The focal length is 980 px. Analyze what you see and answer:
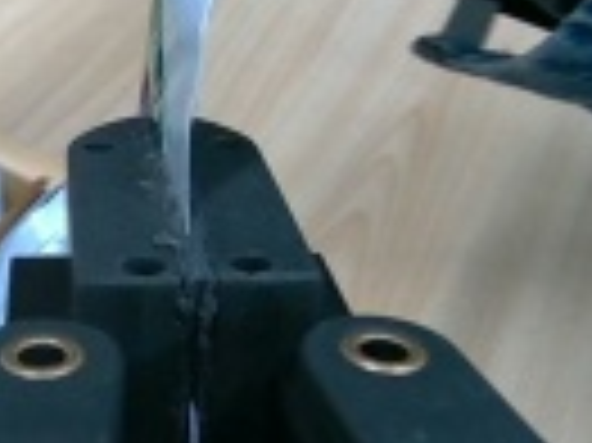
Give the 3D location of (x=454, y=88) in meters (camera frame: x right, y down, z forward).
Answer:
(0.071, -0.063, 0.488)

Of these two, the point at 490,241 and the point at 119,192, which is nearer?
the point at 119,192

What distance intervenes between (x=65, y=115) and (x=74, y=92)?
0.053 feet

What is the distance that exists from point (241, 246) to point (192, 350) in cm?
1.1

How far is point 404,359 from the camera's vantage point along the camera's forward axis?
81mm

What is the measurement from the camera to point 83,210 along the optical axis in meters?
0.10

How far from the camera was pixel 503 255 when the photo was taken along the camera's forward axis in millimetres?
417

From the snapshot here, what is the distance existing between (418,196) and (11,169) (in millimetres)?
198

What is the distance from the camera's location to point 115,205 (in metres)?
0.10

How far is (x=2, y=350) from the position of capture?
0.07m

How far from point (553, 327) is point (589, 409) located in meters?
0.04

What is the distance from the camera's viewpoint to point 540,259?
0.42 metres

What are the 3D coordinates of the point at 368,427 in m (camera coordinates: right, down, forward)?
(0.005, 0.014, 0.070)

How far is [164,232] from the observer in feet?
0.30

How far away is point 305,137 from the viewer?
438 mm

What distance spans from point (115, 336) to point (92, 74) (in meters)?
0.36

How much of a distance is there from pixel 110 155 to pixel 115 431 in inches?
1.91

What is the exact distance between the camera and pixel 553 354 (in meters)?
0.39

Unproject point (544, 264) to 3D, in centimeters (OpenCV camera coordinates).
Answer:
(9.5, 1.7, 42.0)
